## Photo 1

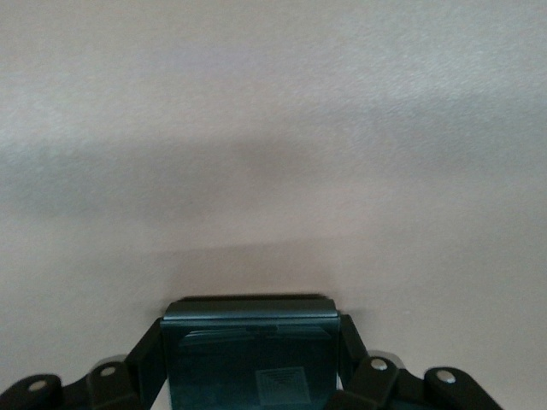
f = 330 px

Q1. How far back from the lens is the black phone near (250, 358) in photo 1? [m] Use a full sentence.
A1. Seen from the camera, the black phone near (250, 358) in photo 1 lies at a depth of 0.134 m.

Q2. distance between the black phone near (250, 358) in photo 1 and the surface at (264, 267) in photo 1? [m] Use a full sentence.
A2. The 3D distance between the black phone near (250, 358) in photo 1 and the surface at (264, 267) in photo 1 comes to 0.037 m.

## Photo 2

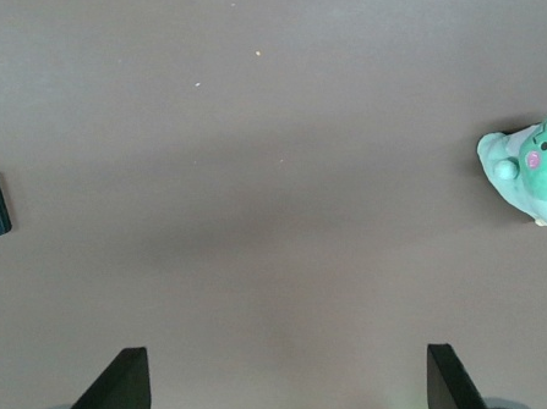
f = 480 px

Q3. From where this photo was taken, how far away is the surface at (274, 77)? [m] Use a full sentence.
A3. The camera sees the surface at (274, 77) at a depth of 0.566 m.

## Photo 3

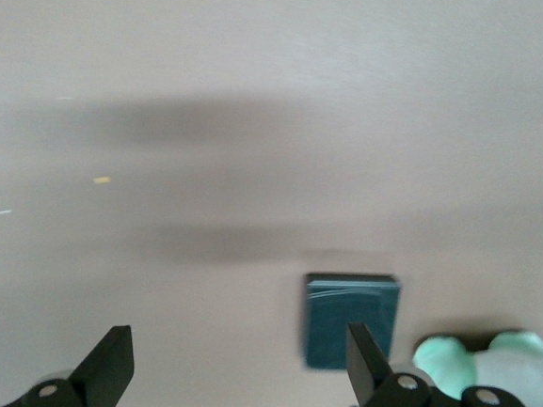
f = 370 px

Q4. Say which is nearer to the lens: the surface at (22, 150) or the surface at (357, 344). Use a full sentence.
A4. Measured from the camera, the closer of the surface at (22, 150) and the surface at (357, 344) is the surface at (357, 344).

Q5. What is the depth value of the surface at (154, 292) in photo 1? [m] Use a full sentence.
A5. The distance between the lens and the surface at (154, 292) in photo 1 is 0.145 m.

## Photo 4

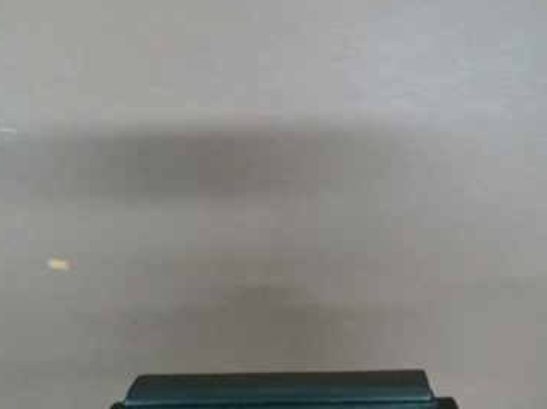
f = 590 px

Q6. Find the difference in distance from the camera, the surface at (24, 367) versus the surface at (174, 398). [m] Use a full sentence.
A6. From the camera, the surface at (24, 367) is more distant than the surface at (174, 398) by 0.135 m.

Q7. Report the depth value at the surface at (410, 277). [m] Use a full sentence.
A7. The image puts the surface at (410, 277) at a depth of 0.250 m.

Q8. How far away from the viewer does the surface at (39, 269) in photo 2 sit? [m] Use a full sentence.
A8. As far as I can tell, the surface at (39, 269) in photo 2 is 0.687 m from the camera.

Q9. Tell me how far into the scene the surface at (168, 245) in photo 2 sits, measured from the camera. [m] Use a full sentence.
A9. The camera depth at the surface at (168, 245) in photo 2 is 0.651 m.

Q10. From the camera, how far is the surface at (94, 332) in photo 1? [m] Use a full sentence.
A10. From where the picture was taken, the surface at (94, 332) in photo 1 is about 0.148 m away.

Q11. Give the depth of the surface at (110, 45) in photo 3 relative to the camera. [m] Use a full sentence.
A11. The surface at (110, 45) in photo 3 appears at a camera distance of 0.234 m.

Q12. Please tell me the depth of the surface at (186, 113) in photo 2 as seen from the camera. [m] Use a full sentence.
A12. The range from the camera to the surface at (186, 113) in photo 2 is 0.593 m.

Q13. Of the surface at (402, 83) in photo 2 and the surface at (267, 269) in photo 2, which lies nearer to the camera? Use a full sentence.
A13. Checking the surface at (402, 83) in photo 2 against the surface at (267, 269) in photo 2, the one with less depth is the surface at (402, 83) in photo 2.

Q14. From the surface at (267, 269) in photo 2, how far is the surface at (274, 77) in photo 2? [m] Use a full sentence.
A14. The estimated distance from the surface at (274, 77) in photo 2 to the surface at (267, 269) in photo 2 is 0.252 m.

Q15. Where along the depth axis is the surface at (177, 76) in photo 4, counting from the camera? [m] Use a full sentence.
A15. The surface at (177, 76) in photo 4 lies at roughly 0.247 m from the camera.

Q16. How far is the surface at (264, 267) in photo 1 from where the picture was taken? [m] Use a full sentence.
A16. The camera's distance to the surface at (264, 267) in photo 1 comes out to 0.144 m.

